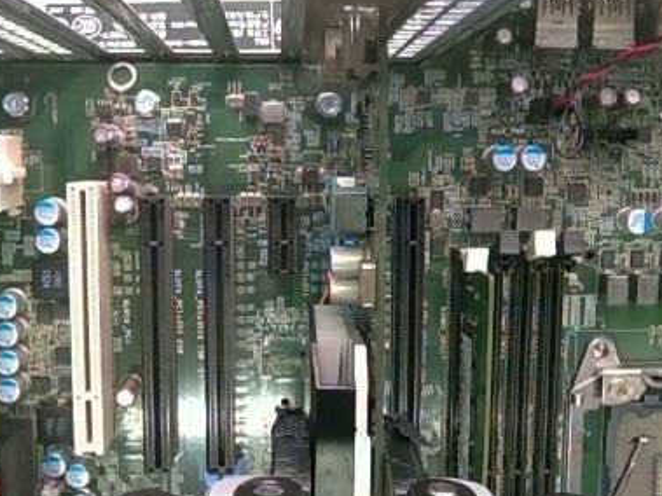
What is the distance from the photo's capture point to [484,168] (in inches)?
8.97

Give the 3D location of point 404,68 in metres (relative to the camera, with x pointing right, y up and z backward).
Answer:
(0.024, 0.058, -0.222)

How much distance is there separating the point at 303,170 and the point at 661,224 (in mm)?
120

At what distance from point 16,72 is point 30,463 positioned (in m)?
0.126

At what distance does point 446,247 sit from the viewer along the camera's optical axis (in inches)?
9.05

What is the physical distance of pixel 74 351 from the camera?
0.215m

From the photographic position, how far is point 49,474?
223 mm

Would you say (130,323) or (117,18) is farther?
(130,323)

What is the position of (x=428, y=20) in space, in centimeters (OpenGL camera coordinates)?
(2.2, 5.1, -15.3)

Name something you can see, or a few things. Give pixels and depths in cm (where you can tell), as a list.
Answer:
- graphics card [343,397]
- motherboard [203,142]: 22.0 cm

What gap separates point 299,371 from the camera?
0.760 ft

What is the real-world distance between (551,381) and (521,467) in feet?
0.102

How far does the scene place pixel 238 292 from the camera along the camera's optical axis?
227 millimetres

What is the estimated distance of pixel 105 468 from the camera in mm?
230

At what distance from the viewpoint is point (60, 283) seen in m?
0.219

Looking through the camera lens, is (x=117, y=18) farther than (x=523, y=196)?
No

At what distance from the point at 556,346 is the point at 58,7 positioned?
18.3cm

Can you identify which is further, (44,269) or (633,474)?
(633,474)
